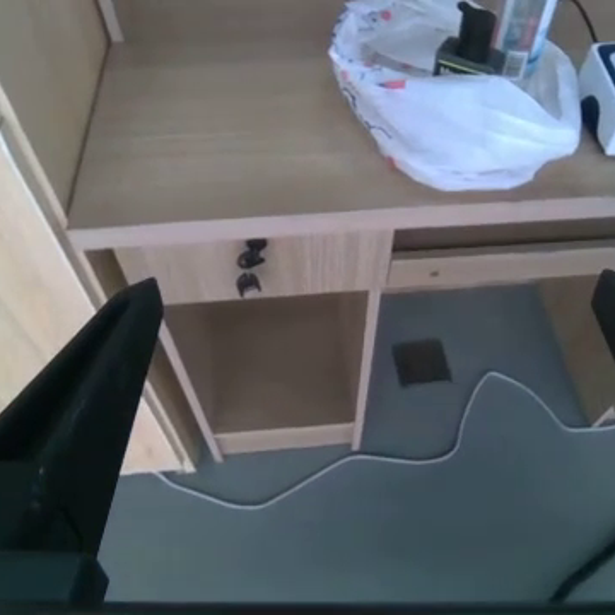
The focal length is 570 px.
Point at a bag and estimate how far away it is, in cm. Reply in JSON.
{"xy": [462, 118], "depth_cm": 52.3}
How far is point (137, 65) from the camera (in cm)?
68.7
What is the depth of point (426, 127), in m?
0.53
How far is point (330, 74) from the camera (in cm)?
67.9
